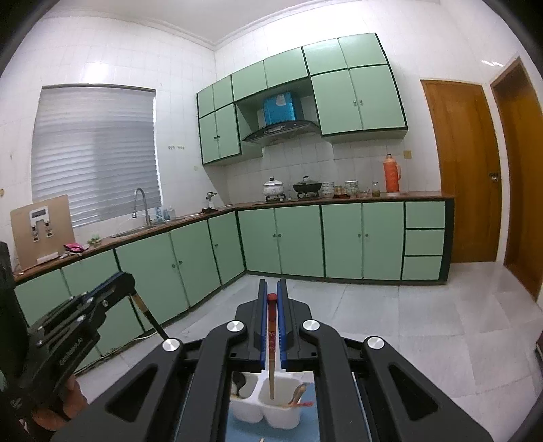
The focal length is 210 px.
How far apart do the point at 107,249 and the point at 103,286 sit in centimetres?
135.3

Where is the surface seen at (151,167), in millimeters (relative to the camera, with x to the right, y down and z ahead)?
(-1259, -676, 1848)

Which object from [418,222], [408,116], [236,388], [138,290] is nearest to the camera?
[236,388]

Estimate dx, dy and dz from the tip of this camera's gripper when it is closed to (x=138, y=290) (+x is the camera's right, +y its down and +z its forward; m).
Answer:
(-0.965, 0.388, 1.114)

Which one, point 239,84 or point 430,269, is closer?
point 430,269

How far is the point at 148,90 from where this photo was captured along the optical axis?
165.2cm

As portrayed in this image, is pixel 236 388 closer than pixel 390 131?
Yes

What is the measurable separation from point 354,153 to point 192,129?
1.98m

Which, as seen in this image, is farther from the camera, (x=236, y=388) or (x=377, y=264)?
(x=377, y=264)

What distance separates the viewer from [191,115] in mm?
2255

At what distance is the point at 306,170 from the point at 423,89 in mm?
1738

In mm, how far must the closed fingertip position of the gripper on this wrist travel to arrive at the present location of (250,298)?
1810

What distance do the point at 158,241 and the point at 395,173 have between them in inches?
76.39

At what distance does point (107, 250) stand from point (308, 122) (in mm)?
1918

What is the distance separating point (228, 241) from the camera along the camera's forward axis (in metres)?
2.15

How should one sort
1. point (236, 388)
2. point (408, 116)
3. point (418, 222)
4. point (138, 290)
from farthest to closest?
point (408, 116), point (418, 222), point (138, 290), point (236, 388)

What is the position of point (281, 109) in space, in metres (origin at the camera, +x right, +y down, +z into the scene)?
(0.111, -1.295, 1.952)

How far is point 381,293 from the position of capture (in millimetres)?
1534

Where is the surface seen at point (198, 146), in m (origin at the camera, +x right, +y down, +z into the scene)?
(-0.938, -1.095, 2.405)

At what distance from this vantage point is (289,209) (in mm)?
1933

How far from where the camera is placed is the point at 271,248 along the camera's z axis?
2150 millimetres

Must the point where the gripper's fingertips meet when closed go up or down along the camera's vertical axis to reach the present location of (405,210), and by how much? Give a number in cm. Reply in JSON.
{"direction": "up", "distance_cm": 20.5}

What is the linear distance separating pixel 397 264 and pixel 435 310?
21.83 inches

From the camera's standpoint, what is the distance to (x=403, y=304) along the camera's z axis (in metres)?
1.30

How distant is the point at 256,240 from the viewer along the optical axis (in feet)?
7.27

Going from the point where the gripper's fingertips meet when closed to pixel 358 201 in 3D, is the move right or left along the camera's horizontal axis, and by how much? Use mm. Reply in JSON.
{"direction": "right", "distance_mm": 712}

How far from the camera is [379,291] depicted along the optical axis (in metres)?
1.56
